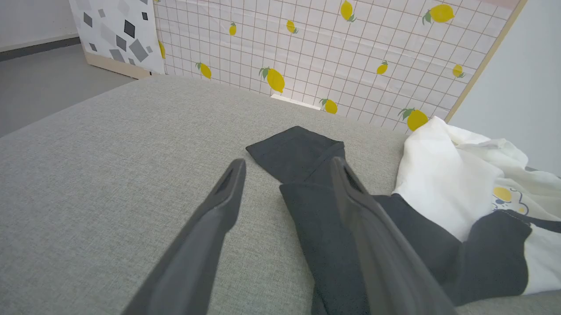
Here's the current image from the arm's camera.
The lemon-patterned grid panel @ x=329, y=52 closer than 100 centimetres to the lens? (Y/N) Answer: Y
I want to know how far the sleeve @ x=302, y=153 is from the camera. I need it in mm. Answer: 279 millimetres
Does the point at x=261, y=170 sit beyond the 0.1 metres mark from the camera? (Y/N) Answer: Y
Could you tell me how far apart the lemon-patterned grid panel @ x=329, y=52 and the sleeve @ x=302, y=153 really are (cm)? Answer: 61.8 centimetres
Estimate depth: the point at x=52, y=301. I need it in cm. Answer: 13.7 centimetres
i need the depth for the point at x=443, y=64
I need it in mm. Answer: 674 millimetres
